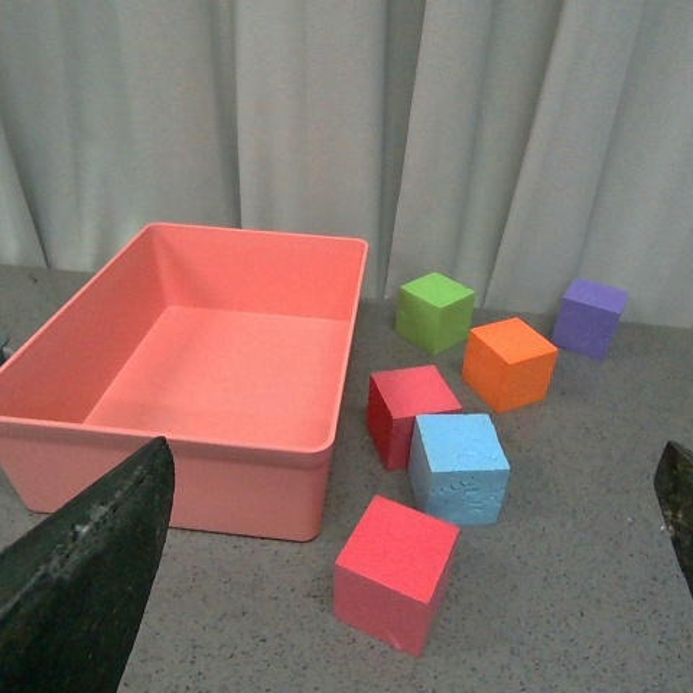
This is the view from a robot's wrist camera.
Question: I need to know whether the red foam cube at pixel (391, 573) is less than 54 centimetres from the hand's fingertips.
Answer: Yes.

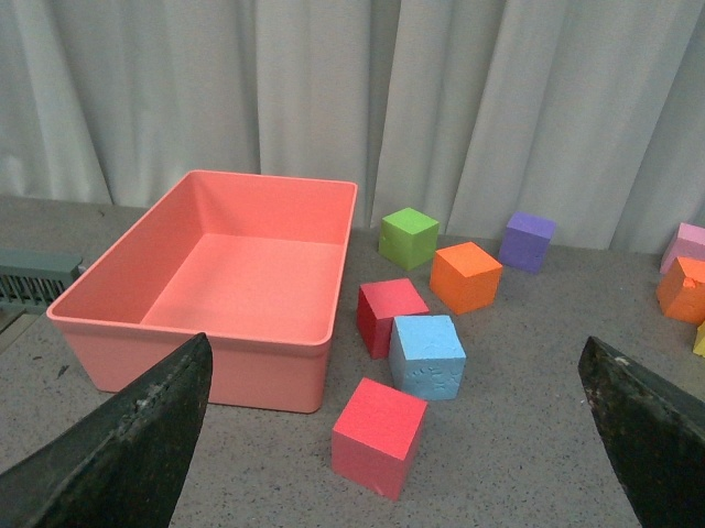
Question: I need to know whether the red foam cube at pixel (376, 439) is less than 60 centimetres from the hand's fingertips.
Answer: Yes.

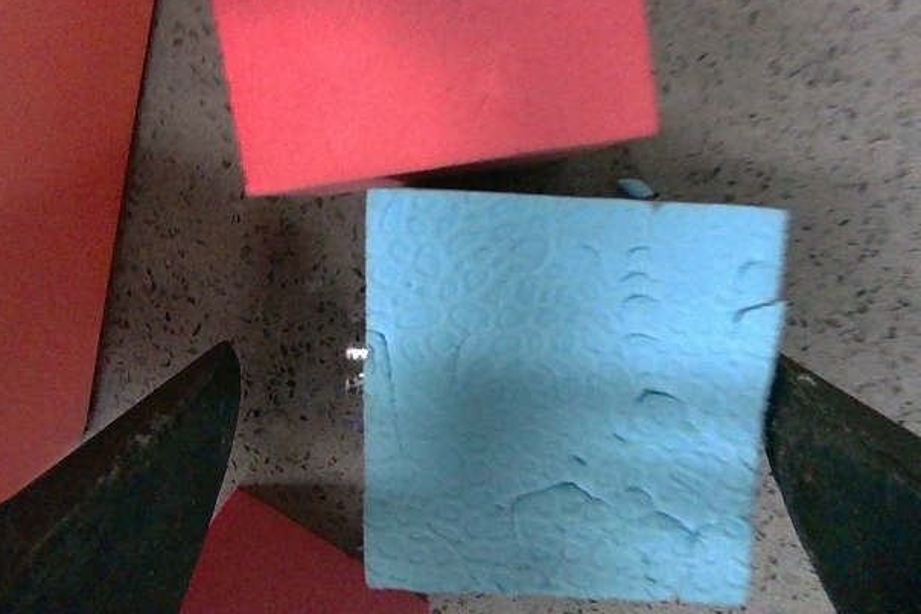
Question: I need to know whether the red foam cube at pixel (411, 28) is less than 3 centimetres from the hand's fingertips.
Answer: No.

